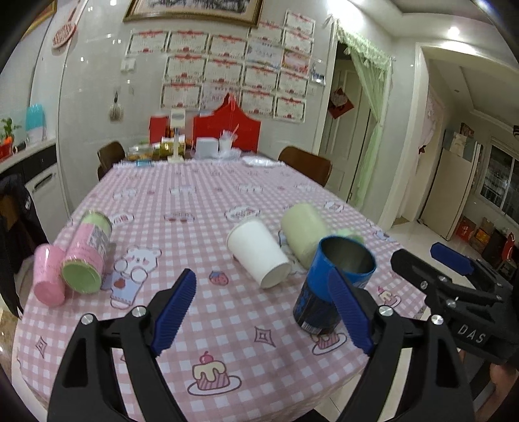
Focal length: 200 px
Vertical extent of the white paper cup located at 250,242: 68 mm
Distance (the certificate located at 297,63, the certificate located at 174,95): 946 mm
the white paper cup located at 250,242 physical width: 58 mm
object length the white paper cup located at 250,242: 104 mm
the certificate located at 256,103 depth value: 1267 mm
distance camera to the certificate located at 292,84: 1279 mm
